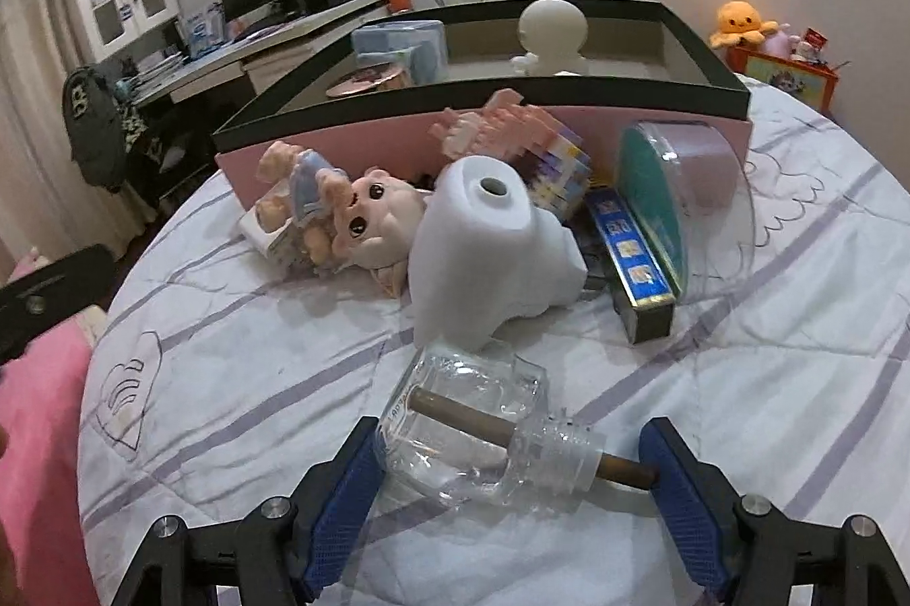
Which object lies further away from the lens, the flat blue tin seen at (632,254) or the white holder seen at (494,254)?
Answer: flat blue tin
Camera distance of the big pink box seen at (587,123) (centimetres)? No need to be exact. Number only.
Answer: 15
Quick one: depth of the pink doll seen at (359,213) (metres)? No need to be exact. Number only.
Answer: 0.15
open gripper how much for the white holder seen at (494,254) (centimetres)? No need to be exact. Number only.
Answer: 5
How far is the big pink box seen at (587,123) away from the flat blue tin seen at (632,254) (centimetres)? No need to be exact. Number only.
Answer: 6
